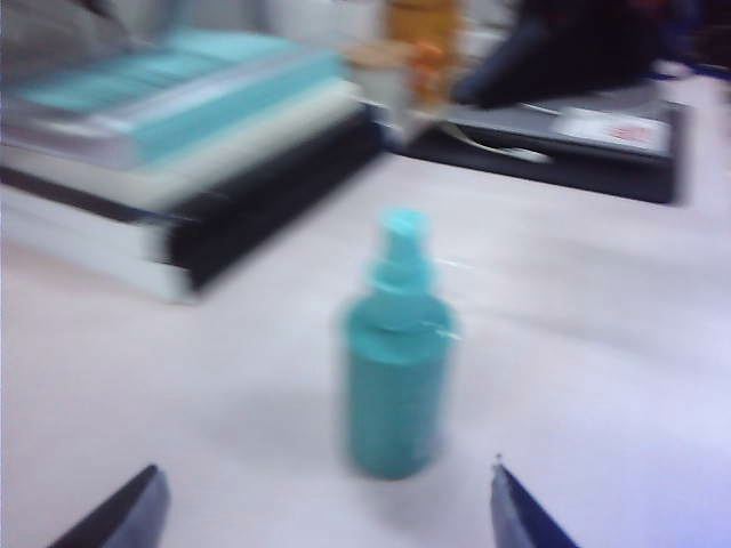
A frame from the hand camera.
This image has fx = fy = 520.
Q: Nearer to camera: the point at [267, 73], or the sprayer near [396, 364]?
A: The sprayer near [396, 364]
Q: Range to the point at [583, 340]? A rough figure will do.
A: Approximately 298 mm
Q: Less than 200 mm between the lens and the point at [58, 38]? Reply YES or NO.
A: NO
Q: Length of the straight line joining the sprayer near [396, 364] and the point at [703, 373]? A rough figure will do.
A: Approximately 195 mm
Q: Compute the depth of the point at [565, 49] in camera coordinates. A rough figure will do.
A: Approximately 237 mm
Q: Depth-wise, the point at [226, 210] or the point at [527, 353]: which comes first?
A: The point at [527, 353]
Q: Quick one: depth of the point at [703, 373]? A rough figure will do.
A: Approximately 276 mm
